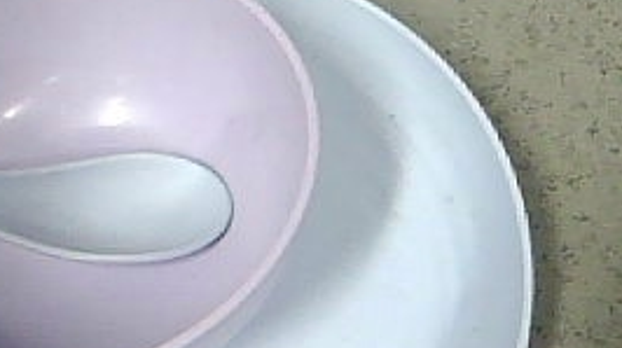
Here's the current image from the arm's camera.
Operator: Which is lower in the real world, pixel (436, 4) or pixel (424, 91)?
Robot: Pixel (436, 4) is lower.
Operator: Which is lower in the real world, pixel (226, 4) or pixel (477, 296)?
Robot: Pixel (477, 296) is lower.
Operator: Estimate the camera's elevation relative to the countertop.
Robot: It's 0.296 metres up.
